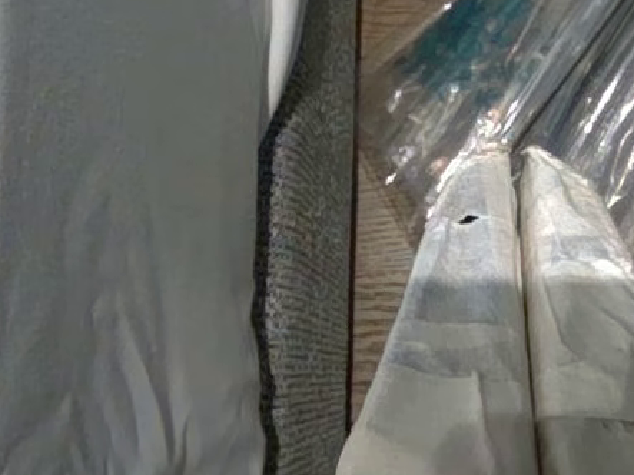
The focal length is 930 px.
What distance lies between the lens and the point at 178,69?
25.9cm

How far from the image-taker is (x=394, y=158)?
2.111 ft

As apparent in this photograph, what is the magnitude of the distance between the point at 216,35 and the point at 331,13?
21.8cm

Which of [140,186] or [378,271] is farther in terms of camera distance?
[378,271]

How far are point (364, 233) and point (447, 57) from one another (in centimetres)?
13.8

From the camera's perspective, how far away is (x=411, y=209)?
0.645m

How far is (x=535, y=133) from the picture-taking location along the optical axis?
626 mm

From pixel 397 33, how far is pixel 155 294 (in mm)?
495

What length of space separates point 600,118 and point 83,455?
50.1cm

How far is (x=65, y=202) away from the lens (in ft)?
0.676

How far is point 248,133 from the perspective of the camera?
0.314 m

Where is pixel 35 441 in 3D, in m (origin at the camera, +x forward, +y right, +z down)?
(0.194, -0.056, 0.041)

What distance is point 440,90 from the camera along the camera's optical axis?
0.641 metres

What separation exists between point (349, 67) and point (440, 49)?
0.380 ft

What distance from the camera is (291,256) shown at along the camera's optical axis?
0.386 meters

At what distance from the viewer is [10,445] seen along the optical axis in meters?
0.186

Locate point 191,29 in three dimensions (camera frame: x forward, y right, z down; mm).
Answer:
(267, -34, -59)

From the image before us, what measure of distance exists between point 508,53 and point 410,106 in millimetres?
78

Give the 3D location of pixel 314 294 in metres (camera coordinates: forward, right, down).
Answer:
(0.442, 0.001, 0.027)
